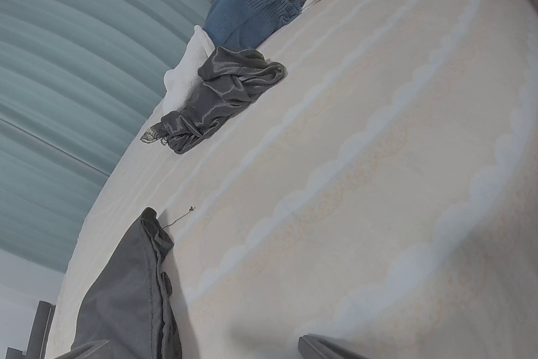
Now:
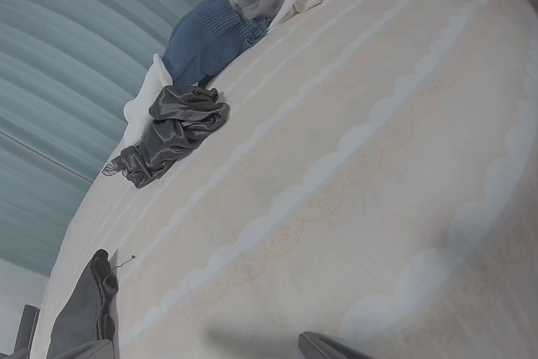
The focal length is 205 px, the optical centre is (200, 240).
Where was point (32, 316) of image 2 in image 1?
[47, 312]
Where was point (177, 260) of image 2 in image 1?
[263, 191]
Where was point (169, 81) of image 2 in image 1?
[213, 48]
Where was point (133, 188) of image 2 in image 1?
[174, 155]
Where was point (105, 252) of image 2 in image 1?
[152, 211]
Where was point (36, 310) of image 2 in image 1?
[51, 306]
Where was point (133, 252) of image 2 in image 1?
[191, 204]
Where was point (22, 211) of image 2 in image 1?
[37, 206]
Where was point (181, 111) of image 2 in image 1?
[236, 68]
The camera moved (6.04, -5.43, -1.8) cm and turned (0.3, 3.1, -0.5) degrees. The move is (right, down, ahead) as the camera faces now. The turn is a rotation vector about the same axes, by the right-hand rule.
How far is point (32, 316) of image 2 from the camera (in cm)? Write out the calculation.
Same point in image 1: (47, 312)
Lens distortion: too large to triangulate
Depth by eye ≈ 193.5 cm
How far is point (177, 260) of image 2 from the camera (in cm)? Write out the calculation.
Same point in image 1: (263, 191)
Lens distortion: small
With the camera's turn undone = (263, 191) rotated by (-0.3, -3.1, 0.5) degrees = (251, 193)
Disparity in x = 251 - 177 = 74 px
Pixels from centre = 251 - 200 = 51 px
Depth = (focal length * move right - pixels from centre * move ahead) / disparity = (205 * 6.04 - 51 * (-1.8)) / 74 = (1238.2 - (-91.8)) / 74 = 1330 / 74 = 18.0 cm
